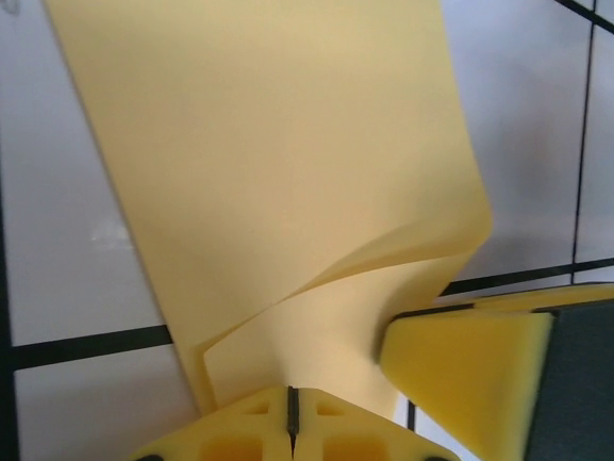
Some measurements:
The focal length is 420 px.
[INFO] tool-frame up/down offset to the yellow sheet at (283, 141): 5.4 cm up
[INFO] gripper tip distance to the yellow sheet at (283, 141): 5.9 cm
